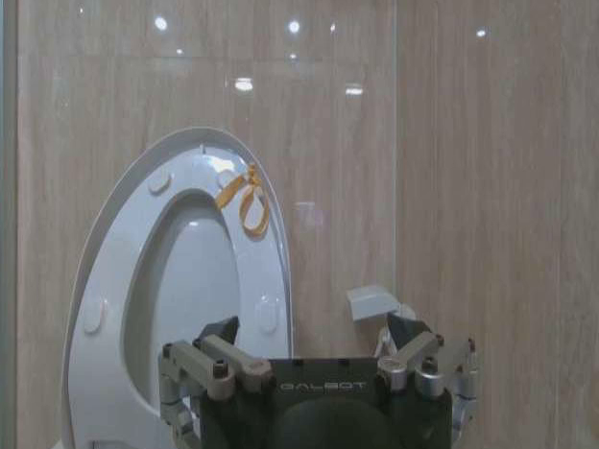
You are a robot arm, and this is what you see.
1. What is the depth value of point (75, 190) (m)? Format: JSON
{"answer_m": 0.845}
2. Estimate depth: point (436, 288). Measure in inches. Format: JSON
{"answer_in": 23.7}
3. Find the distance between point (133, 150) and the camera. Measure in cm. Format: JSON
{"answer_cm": 86.0}
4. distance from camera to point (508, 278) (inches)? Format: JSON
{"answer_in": 15.4}
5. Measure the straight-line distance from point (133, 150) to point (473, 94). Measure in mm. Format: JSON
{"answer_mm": 826}
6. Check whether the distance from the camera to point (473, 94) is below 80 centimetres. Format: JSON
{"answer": true}
